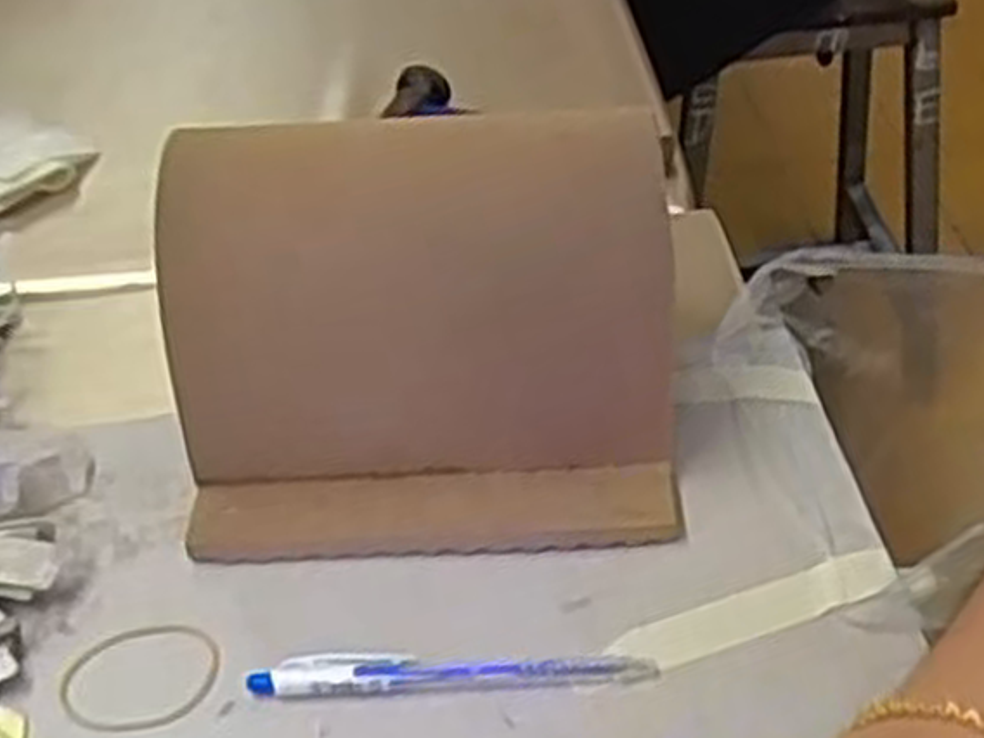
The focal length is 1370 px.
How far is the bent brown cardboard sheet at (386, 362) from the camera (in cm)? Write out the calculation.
Edges: (161, 335), (671, 335)
True span across the view ≈ 19.3 cm
Apparent span = 671 - 161 = 510 px
Distance from the camera = focal length * true span / apparent span = 1370 * 19.3 / 510 = 51.8 cm
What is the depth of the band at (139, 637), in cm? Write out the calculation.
Edges: (56, 691), (222, 667)
True span across the view ≈ 5.8 cm
Apparent span = sqrt((222 - 56)^2 + (691 - 667)^2) = 168 px
Distance from the camera = focal length * true span / apparent span = 1370 * 5.8 / 168 = 47.3 cm
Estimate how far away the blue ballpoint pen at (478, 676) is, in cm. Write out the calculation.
Edges: (244, 681), (652, 663)
True span across the view ≈ 14.1 cm
Apparent span = sqrt((652 - 244)^2 + (681 - 663)^2) = 408 px
Distance from the camera = focal length * true span / apparent span = 1370 * 14.1 / 408 = 47.3 cm
